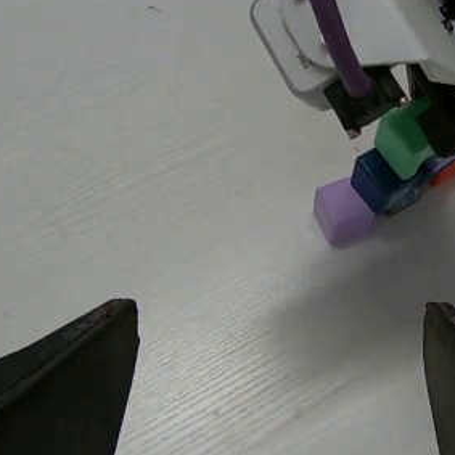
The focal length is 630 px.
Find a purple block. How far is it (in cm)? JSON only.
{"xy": [341, 213], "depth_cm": 39.6}
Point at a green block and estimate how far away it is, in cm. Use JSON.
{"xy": [402, 145], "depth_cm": 34.7}
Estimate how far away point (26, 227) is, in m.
0.416
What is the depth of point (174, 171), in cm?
43.7
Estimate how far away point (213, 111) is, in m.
0.458
